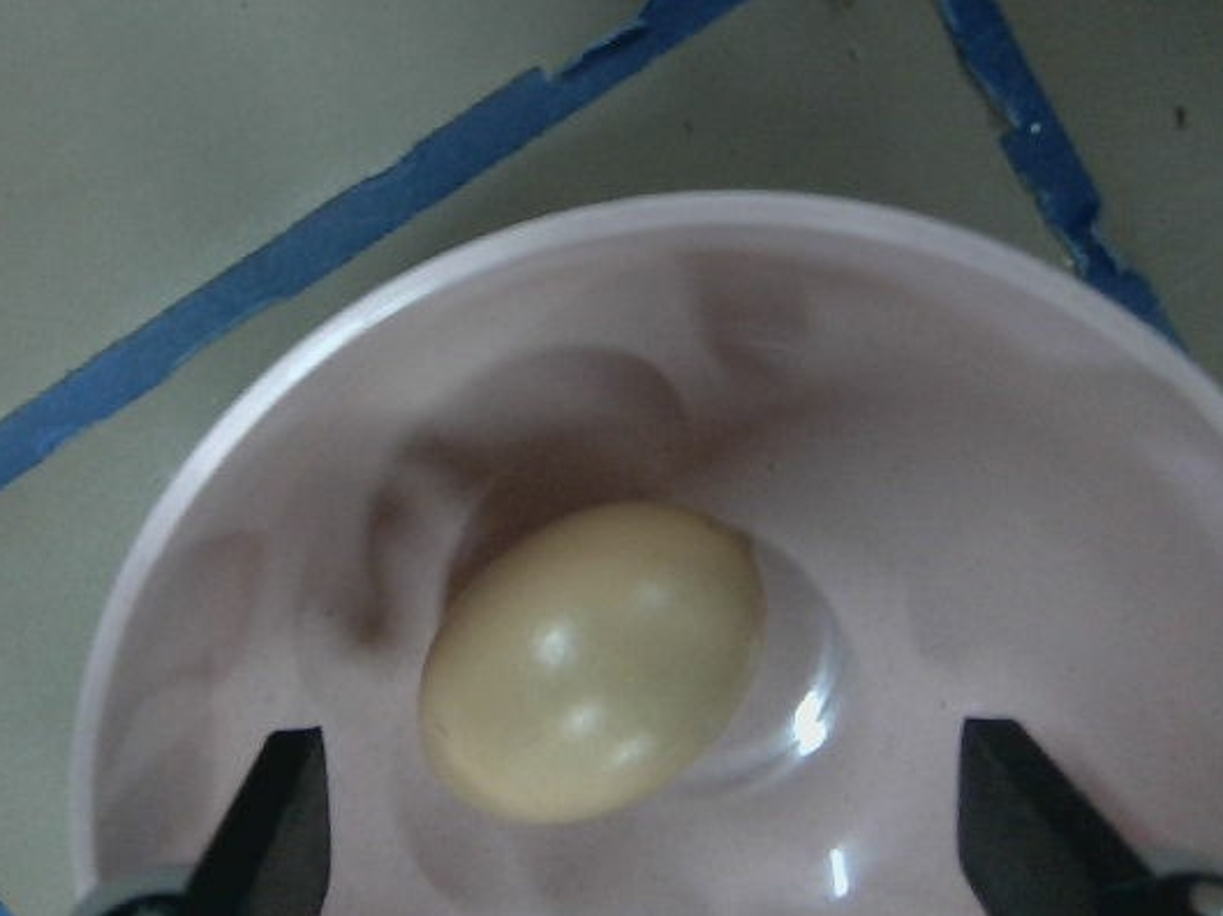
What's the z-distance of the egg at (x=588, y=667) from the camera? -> Roughly 6.1 inches.
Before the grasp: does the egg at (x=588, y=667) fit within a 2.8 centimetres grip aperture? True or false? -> false
